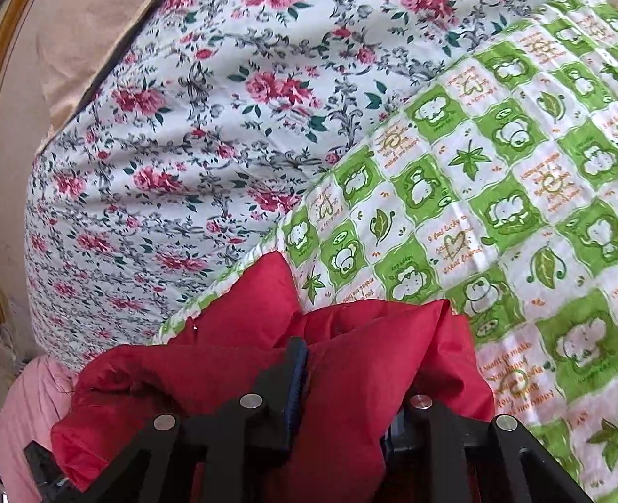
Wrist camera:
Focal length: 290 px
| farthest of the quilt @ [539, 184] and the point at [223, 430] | the quilt @ [539, 184] |
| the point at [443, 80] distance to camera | 18.2 cm |
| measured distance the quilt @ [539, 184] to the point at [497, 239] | 4.7 cm |
